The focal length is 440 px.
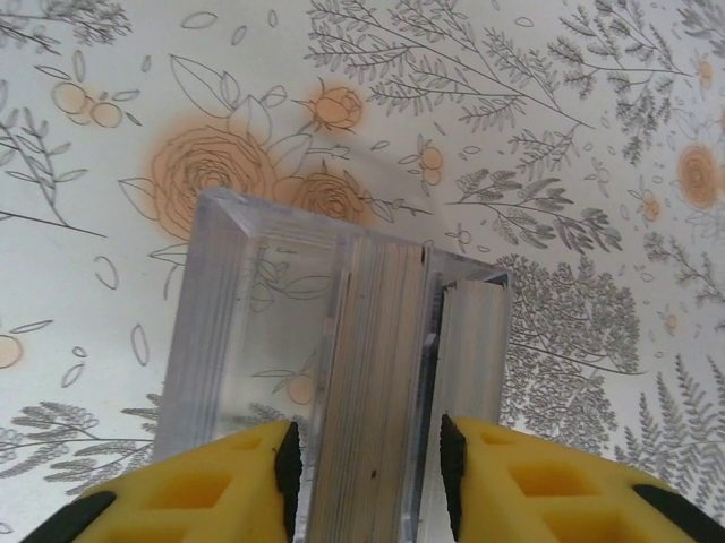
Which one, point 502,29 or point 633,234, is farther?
point 633,234

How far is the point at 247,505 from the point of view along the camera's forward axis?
60 mm

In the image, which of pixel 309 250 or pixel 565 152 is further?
pixel 565 152

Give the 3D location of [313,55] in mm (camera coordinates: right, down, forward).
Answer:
(-20, -82, 168)

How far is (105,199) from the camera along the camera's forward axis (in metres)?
0.137

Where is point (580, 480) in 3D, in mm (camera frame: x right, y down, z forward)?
(33, 32, 67)

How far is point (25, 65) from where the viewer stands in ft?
0.427

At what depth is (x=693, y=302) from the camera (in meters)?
0.259

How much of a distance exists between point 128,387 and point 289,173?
8.9 cm

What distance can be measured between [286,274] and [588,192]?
0.538 ft

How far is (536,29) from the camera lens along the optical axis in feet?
0.716

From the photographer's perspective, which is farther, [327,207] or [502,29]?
[502,29]

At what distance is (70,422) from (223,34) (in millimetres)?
136

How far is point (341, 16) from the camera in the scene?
0.572ft

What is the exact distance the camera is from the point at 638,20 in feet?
0.828

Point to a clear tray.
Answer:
(232, 306)

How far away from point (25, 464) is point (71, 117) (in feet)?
0.338

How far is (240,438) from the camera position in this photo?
80 mm
